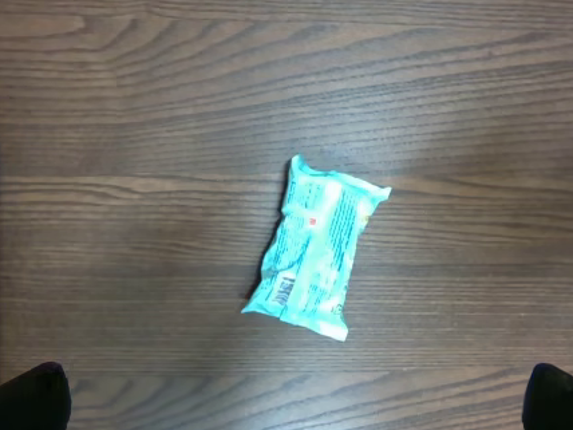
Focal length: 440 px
What's the sideways correction so the jaws line up with the teal packet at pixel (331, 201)? Use m. Round it.
0.03 right

If the gripper moves 0.15 meters in the direction it points, is it still short of the teal packet, or not?
yes

